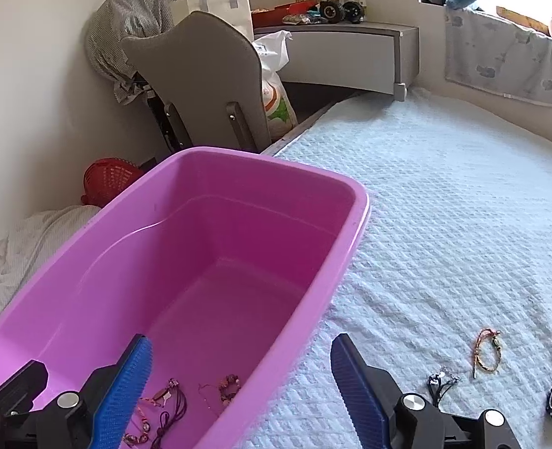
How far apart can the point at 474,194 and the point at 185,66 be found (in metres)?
0.746

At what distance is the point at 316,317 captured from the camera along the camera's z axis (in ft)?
0.613

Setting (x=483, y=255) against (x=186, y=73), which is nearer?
(x=483, y=255)

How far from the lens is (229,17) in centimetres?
78.1

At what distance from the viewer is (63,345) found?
10.21 inches

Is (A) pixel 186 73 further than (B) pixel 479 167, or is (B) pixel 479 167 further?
(A) pixel 186 73

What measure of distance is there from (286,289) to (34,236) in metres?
0.814

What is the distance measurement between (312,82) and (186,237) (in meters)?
0.738

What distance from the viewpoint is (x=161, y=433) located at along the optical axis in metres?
0.271

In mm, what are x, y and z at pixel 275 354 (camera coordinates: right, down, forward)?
(0, 75, 166)

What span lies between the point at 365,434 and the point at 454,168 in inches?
27.38

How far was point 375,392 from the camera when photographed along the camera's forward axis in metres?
0.078

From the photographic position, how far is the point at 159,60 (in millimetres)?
701

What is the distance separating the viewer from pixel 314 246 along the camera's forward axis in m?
0.354

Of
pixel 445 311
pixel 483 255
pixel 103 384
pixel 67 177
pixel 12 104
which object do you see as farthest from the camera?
pixel 67 177

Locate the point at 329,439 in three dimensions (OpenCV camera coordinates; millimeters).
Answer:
(65, 226, 262)

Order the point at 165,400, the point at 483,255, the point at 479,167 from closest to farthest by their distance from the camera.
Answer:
the point at 165,400 < the point at 483,255 < the point at 479,167

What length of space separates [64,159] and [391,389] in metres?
1.265

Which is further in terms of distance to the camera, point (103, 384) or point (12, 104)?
point (12, 104)

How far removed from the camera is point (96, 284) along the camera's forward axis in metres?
0.296

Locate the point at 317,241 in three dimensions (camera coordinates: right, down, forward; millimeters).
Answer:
(48, 19, 347)

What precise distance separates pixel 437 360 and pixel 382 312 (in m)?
0.102

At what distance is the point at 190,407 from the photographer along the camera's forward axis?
300mm
